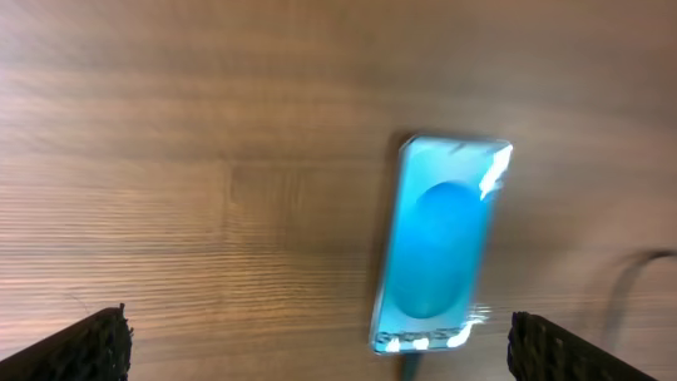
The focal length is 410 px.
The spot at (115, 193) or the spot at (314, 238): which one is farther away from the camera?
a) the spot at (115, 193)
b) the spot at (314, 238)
b
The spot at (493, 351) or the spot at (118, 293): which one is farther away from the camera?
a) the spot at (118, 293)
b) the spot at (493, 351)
b
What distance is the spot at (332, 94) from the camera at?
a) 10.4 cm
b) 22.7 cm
b
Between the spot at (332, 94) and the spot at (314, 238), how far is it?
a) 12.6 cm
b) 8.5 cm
b
